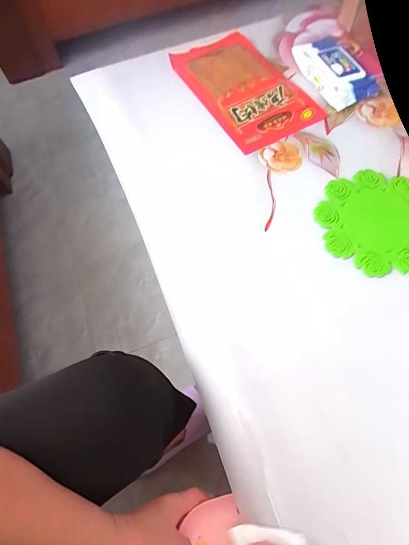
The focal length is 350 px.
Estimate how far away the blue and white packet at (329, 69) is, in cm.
63.2
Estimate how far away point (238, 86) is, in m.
0.622
